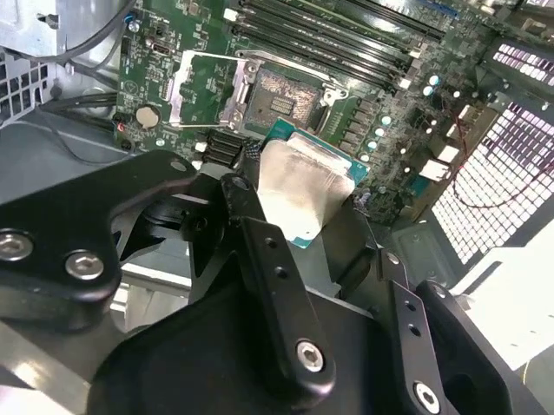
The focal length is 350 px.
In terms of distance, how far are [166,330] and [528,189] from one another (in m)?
0.255

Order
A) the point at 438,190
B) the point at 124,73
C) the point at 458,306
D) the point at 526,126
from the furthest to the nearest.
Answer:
the point at 438,190, the point at 124,73, the point at 526,126, the point at 458,306

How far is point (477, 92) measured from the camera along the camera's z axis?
29.4 cm

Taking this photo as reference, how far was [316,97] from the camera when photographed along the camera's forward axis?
30.0 centimetres

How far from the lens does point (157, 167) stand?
9.8 cm

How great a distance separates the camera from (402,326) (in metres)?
0.083

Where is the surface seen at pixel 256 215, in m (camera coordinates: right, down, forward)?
(-0.006, 0.002, 0.100)

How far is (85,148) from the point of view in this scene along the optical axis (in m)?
0.316

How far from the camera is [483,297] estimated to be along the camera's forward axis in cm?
25.2

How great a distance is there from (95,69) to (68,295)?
31.4 cm

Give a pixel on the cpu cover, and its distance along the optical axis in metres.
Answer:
(203, 89), 0.302 metres

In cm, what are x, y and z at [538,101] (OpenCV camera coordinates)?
(18.5, -7.5, 24.1)

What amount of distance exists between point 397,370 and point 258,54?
268 mm

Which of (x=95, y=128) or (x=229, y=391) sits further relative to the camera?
(x=95, y=128)

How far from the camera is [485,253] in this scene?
23.5 centimetres

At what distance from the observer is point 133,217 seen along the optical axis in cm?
8.7

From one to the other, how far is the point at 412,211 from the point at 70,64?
347 mm

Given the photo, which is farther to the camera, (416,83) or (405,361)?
(416,83)
